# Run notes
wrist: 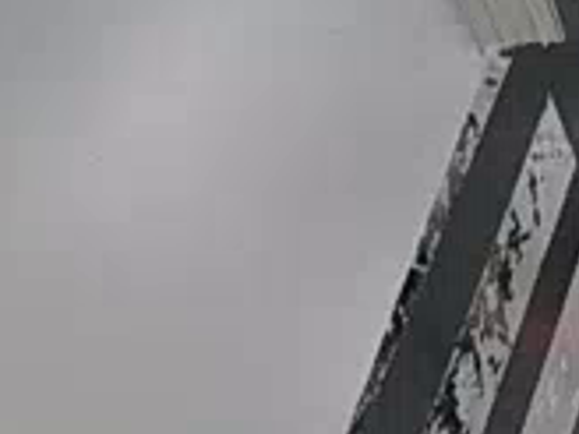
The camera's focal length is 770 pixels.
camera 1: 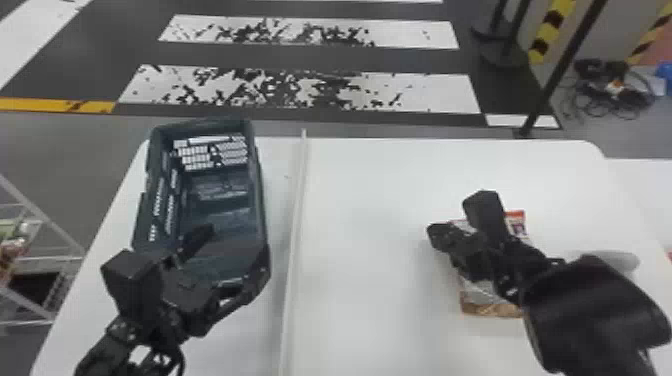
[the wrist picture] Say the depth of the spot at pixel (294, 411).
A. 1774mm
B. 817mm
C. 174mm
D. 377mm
D
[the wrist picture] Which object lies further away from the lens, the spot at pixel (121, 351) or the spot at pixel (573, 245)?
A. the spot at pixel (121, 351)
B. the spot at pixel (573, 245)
B
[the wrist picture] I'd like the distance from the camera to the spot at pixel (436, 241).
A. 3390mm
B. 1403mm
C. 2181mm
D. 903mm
C
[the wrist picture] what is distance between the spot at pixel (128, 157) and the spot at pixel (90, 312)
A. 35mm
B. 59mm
B
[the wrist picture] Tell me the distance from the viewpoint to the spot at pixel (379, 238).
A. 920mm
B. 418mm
B
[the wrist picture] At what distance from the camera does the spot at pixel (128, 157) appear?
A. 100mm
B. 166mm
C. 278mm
C
